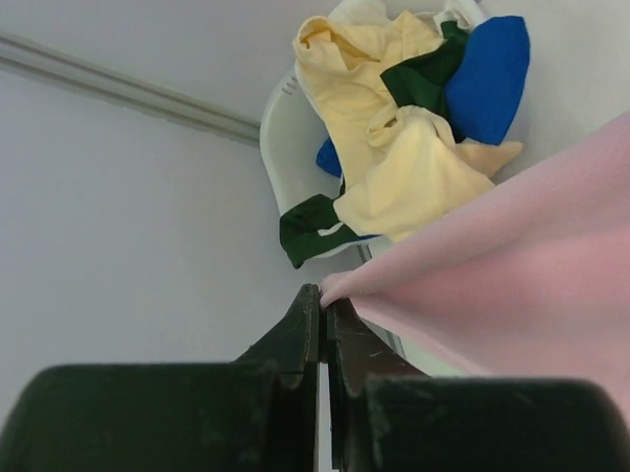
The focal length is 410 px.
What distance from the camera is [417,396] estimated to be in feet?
0.11

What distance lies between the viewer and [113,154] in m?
0.49

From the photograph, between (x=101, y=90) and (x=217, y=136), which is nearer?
(x=101, y=90)

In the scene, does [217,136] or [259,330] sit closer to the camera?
[259,330]

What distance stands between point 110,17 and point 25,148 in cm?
17.5

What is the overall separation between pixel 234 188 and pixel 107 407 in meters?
0.59

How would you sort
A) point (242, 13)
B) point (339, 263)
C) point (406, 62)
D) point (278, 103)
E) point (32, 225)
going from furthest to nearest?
point (339, 263) → point (278, 103) → point (242, 13) → point (406, 62) → point (32, 225)

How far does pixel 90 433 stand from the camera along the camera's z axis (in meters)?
0.03

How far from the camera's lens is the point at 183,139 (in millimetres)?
582

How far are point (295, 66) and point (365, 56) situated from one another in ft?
0.33

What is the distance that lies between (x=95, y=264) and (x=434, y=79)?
1.298 feet

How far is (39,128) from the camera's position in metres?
0.44

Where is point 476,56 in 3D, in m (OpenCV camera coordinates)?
(0.153, -0.170, 0.383)

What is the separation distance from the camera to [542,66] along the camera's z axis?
1.595 ft

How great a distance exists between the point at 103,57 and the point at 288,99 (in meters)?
0.25

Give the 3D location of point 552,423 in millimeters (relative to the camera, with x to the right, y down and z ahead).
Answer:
(18, 14, 30)

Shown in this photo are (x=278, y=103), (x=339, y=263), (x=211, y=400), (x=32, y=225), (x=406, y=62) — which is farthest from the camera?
(x=339, y=263)

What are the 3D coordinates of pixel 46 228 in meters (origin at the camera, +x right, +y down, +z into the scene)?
(-0.263, -0.008, 0.401)

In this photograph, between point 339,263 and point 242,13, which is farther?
point 339,263

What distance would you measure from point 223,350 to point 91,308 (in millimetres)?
146

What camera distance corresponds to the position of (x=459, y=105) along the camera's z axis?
396 millimetres

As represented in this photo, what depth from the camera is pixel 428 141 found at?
355 millimetres

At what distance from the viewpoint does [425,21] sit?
1.705ft
